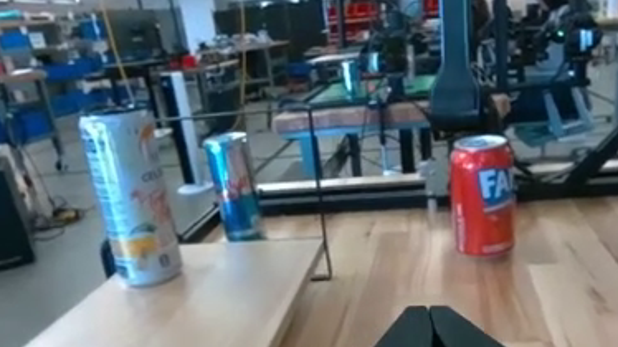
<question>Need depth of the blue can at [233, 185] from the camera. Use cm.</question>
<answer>roughly 67.0 centimeters</answer>
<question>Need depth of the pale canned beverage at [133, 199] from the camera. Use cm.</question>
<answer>roughly 45.4 centimeters</answer>
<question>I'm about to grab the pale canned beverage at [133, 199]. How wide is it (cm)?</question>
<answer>roughly 5.7 centimeters</answer>
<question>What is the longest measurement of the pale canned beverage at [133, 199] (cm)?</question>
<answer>roughly 15.3 centimeters</answer>
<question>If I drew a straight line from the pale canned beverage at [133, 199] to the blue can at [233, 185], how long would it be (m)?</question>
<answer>roughly 0.219 meters</answer>
